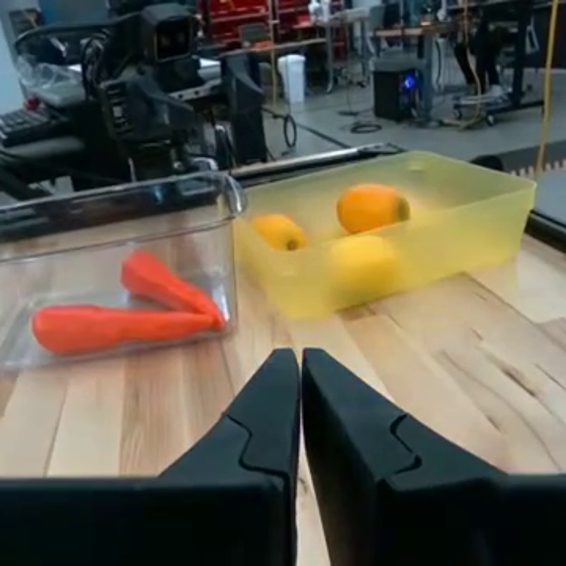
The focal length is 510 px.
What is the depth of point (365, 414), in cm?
7.4
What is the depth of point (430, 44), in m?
4.099
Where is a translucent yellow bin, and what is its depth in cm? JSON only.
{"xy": [452, 225], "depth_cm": 43.3}
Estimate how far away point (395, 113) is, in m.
4.126
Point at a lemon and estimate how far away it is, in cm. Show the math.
Pixel: (363, 260)
Opposite edges: (329, 267), (400, 267)
Size in pixels = 400 - 329 = 71 px
Physical size ≈ 6.1 cm
Distance = focal length * physical size / size in pixels = 510 * 6.1 / 71 = 43.8 cm
